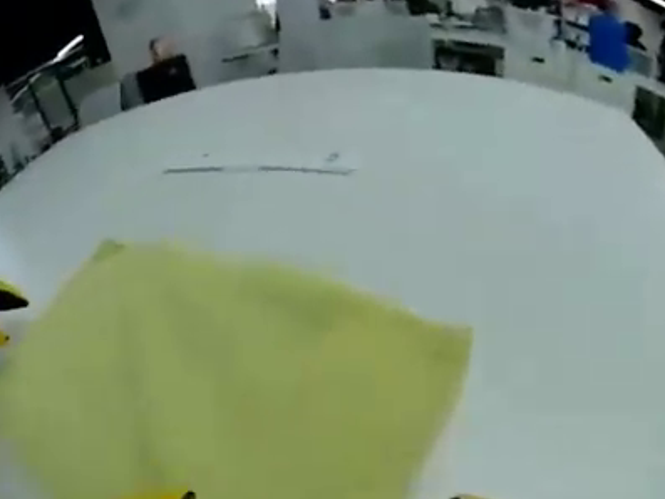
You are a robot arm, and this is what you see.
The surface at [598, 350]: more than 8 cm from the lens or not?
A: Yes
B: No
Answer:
A: Yes
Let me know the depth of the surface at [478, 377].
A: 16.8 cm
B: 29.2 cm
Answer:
A: 16.8 cm
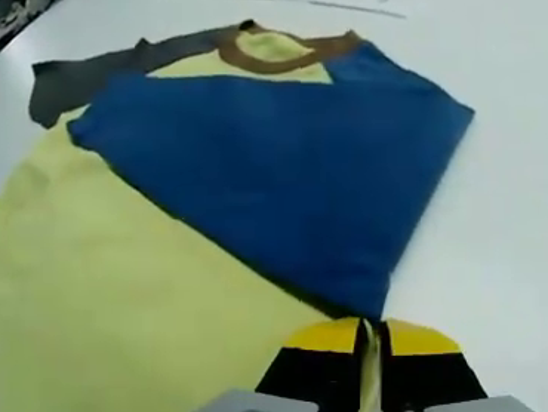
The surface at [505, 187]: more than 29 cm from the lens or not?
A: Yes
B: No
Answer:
B: No
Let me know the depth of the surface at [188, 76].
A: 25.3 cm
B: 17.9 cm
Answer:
A: 25.3 cm
